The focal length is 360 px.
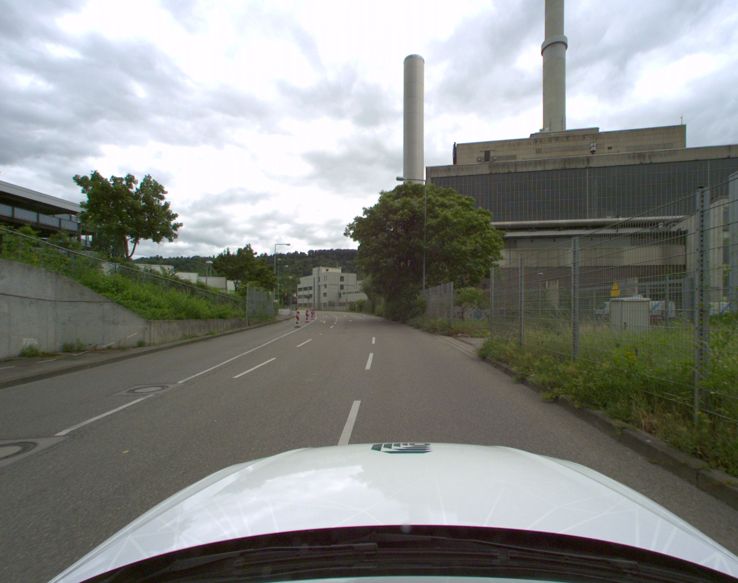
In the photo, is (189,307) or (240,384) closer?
(240,384)

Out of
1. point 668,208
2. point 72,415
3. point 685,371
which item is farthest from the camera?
point 72,415

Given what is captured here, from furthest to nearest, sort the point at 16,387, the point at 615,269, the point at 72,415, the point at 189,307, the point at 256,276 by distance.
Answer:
the point at 256,276, the point at 189,307, the point at 16,387, the point at 72,415, the point at 615,269

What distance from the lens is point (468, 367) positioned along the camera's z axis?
877cm

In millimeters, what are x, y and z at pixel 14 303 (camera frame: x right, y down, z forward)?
(-10085, 363, 11207)

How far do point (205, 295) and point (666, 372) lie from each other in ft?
92.7

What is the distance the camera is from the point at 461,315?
68.6ft

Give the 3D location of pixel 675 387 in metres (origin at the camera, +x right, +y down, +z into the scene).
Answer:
(3.58, 1.09, 3.88)

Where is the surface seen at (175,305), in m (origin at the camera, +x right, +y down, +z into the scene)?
(-9.15, 0.69, 18.05)

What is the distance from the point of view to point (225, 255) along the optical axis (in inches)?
1467

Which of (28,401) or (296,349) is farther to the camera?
(296,349)

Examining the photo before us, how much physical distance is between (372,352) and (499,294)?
454 cm

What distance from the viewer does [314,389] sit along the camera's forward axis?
6.95 m

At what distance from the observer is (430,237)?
88.7ft

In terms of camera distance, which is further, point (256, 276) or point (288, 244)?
point (288, 244)

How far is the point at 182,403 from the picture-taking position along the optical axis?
20.9 feet

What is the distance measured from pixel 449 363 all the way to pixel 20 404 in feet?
28.5

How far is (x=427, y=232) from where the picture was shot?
29.1 m

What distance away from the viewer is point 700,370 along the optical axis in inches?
133

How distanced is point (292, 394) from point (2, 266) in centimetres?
1004

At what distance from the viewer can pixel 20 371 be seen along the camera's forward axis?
9.39 meters

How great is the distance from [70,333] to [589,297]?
15351 millimetres

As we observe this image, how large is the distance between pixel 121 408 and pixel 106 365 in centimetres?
622
